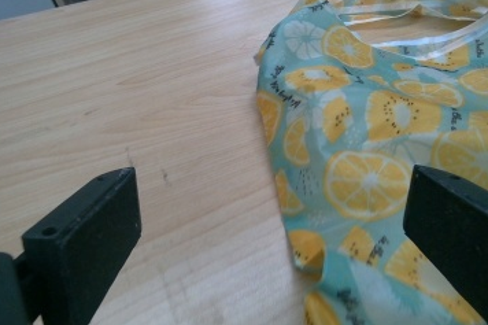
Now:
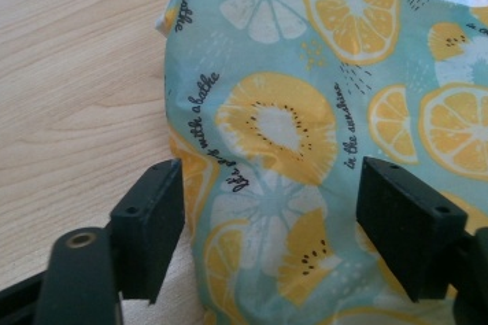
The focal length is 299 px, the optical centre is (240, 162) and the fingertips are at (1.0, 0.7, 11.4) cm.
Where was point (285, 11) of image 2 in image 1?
[312, 49]
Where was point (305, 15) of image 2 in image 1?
[320, 51]
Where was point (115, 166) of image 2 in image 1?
[222, 120]
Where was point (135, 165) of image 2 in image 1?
[232, 120]
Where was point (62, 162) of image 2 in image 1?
[194, 118]
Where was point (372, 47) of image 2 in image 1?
[360, 64]
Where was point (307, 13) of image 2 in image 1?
[322, 51]
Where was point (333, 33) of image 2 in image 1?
[338, 57]
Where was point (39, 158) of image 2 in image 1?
[182, 115]
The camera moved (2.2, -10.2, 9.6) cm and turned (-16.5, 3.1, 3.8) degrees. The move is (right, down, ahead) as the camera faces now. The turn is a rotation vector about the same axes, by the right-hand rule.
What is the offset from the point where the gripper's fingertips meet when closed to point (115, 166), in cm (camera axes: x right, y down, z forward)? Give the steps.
Match in image 1: (222, 120)
Lens distortion: small
Without the rotation = (222, 120) rotated by (16.5, -3.1, -3.8) degrees = (197, 27)
Parallax in y = 27 - 166 = -139 px
Pixels from centre = 27 - 162 = -135 px
Depth = (focal length * move down - pixels from centre * move ahead) / parallax = (299 * (-10.2) - (-135) * 9.6) / (-139) = (-3049.8 - (-1296)) / (-139) = -1753.8 / (-139) = 12.6 cm
Right of the camera = (x - centre x) * depth / focal length = (115 - 240) * 12.6 / 299 = -5.3 cm
Down from the camera = (y - centre y) * depth / focal length = (166 - 162) * 12.6 / 299 = 0.2 cm
Offset = (right, down, depth) - fingertips = (-5.3, 0.2, 12.6) - (1.0, 0.7, 11.4) = (-6.3, -0.5, 1.2) cm
Is that point where the fingertips would close? no
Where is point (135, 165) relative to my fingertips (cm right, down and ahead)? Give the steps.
Match in image 1: (232, 120)
Lens distortion: small
Without the rotation = (232, 120) rotated by (16.5, -3.1, -3.8) degrees = (208, 27)
Parallax in y = 27 - 165 = -138 px
Pixels from centre = 27 - 162 = -135 px
Depth = (focal length * move down - pixels from centre * move ahead) / parallax = (299 * (-10.2) - (-135) * 9.6) / (-138) = (-3049.8 - (-1296)) / (-138) = -1753.8 / (-138) = 12.7 cm
Right of the camera = (x - centre x) * depth / focal length = (135 - 240) * 12.7 / 299 = -4.5 cm
Down from the camera = (y - centre y) * depth / focal length = (165 - 162) * 12.7 / 299 = 0.1 cm
Offset = (right, down, depth) - fingertips = (-4.5, 0.1, 12.7) - (1.0, 0.7, 11.4) = (-5.5, -0.6, 1.3) cm
Is that point where the fingertips would close? no
